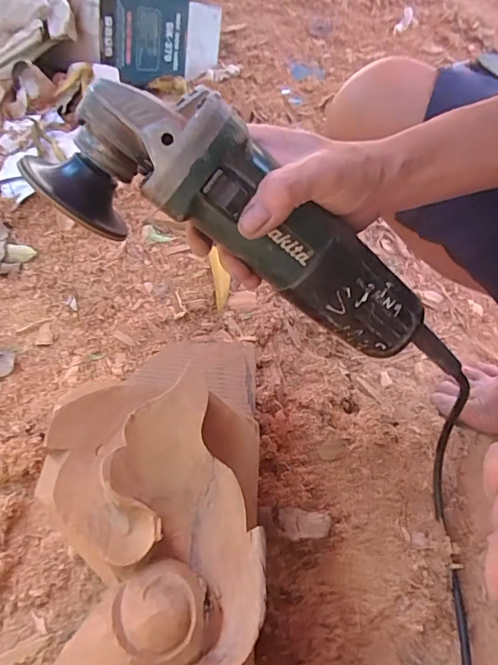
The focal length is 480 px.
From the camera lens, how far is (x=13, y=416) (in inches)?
21.46

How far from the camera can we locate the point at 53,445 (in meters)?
0.360

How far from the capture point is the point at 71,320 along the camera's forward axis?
62.5cm

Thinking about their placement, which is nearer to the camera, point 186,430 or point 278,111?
point 186,430

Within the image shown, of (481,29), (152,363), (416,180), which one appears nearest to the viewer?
(416,180)

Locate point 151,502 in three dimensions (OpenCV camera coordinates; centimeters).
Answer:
(-7.1, 12.3, 34.6)

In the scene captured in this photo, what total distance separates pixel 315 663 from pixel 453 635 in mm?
147

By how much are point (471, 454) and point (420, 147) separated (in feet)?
1.348

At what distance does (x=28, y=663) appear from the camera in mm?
414

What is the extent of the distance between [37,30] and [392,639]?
94.5 cm

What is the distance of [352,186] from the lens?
0.305 m

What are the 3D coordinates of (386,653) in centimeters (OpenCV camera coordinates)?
(13.3, 31.2, 47.3)

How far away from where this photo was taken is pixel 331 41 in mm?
1080

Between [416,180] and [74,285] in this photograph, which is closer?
[416,180]

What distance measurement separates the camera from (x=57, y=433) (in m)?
0.363

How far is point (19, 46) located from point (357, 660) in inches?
36.88

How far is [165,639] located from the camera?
0.934 feet

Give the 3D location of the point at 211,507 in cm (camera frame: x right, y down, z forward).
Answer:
(-2.8, 12.8, 35.0)

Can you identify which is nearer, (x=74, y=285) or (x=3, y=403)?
(x=3, y=403)

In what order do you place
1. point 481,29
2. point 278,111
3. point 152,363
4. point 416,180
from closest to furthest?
point 416,180
point 152,363
point 278,111
point 481,29

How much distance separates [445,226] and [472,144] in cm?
10.7

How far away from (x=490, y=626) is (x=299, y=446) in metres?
0.254

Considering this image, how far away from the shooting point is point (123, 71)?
859 mm
